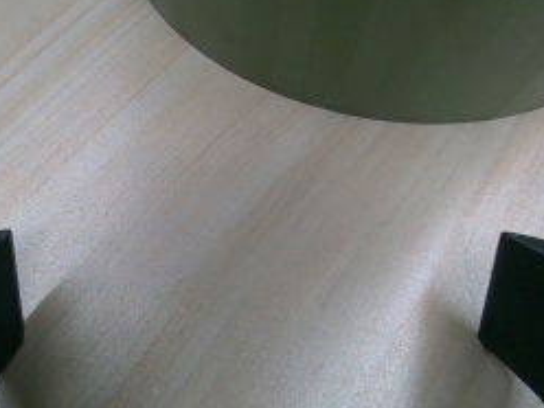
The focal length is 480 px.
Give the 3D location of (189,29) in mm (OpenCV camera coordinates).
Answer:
(-22, -47, 128)

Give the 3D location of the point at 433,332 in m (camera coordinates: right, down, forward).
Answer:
(0.033, 0.026, 0.102)

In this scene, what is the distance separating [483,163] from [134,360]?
9.4 cm

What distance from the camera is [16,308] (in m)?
0.081

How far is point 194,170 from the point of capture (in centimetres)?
11.4

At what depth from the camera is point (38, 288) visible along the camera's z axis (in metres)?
0.095

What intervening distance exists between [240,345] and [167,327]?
15 mm

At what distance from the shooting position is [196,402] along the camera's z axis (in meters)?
0.089

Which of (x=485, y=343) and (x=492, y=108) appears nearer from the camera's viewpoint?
(x=485, y=343)

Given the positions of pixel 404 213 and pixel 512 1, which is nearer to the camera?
pixel 512 1

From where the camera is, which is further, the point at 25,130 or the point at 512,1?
the point at 25,130

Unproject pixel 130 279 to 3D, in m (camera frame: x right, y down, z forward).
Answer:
(-0.030, 0.016, 0.099)

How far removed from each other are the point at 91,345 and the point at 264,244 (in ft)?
0.139

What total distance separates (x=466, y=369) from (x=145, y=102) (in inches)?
3.75

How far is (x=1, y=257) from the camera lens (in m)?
0.073

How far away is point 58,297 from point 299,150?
0.216ft

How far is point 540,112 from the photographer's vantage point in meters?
0.134

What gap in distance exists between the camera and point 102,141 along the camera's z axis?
0.114 meters

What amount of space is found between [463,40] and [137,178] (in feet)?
0.245

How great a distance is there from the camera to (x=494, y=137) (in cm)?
12.9

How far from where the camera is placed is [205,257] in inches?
4.07
